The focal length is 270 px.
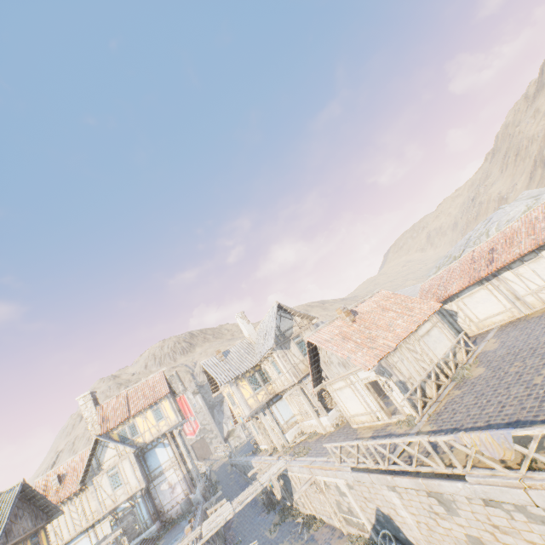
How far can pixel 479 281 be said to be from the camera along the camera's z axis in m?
17.0

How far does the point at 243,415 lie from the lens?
22.8 meters

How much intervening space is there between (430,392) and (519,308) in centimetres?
803

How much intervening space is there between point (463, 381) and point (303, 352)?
1098 cm

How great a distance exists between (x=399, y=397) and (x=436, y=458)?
5146mm

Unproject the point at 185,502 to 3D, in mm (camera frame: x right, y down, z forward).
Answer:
(-7688, 20288, 24000)

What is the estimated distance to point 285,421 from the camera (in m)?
23.4

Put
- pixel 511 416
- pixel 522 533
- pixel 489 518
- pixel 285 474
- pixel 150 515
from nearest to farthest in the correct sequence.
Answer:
pixel 522 533 < pixel 489 518 < pixel 511 416 < pixel 285 474 < pixel 150 515

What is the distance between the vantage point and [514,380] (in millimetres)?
10422

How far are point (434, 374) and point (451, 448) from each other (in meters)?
5.51

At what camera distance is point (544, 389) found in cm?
884

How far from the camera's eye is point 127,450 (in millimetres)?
25391

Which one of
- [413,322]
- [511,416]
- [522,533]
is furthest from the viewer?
[413,322]

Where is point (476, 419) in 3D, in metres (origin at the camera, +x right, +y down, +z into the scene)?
(7.27, 5.23, 9.71)

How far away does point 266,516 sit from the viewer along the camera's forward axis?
73.2 feet

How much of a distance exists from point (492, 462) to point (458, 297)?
45.4 feet

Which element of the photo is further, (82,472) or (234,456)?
(234,456)

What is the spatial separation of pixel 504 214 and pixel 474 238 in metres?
3.54

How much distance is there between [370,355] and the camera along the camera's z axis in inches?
543

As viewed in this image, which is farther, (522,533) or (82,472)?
(82,472)

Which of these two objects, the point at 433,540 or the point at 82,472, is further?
the point at 82,472

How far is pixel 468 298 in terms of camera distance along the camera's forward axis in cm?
1789

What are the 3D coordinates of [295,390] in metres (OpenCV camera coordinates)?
(1.88, 9.49, 21.92)
